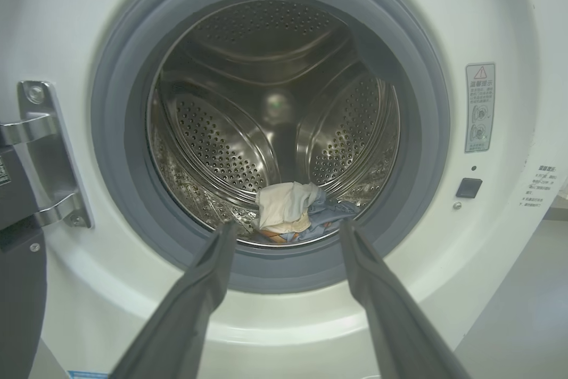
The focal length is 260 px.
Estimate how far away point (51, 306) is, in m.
0.273
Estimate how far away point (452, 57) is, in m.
0.208
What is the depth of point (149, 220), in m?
0.256
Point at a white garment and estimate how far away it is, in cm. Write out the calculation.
Pixel: (284, 199)
Opposite edges: (286, 182), (290, 231)
Size in the image = sqrt((290 - 286)**2 + (231 - 182)**2) = 49 px
True size ~ 8.0 cm
Distance = focal length * true size / size in the image = 260 * 8.0 / 49 = 42.4 cm
